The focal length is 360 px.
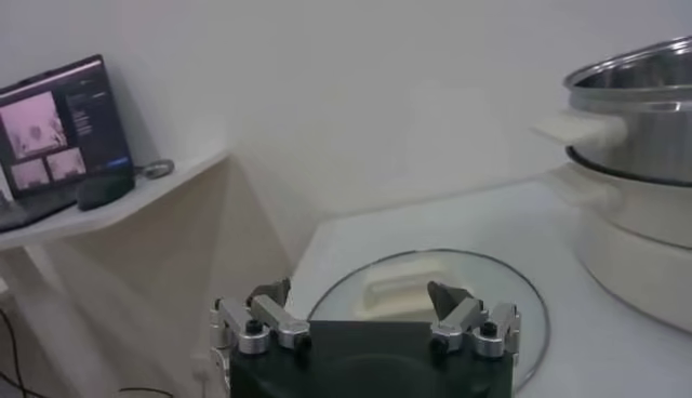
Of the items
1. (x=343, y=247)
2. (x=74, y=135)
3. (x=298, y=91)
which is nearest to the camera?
(x=343, y=247)

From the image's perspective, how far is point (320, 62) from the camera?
67.8cm

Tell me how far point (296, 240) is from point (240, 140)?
257mm

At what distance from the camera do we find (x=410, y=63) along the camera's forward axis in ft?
2.132

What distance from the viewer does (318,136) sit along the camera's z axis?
73.1cm

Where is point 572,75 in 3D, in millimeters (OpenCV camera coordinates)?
(247, -138, 388)

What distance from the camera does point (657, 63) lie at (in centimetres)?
39.9

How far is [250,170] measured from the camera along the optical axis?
785 millimetres

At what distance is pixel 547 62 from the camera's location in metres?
0.610

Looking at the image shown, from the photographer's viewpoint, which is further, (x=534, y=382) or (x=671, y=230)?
(x=534, y=382)

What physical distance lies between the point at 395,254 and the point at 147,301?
2.565 ft

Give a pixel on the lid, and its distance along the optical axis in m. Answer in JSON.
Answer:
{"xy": [476, 276], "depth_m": 0.464}

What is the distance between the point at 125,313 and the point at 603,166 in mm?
1173

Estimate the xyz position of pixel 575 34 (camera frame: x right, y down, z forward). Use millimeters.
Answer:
(381, -279, 588)

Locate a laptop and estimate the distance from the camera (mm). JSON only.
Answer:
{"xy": [58, 130], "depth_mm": 787}

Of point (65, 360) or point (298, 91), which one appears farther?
point (65, 360)

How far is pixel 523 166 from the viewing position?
67.6cm

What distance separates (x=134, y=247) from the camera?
3.028 ft

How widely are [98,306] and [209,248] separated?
455 millimetres
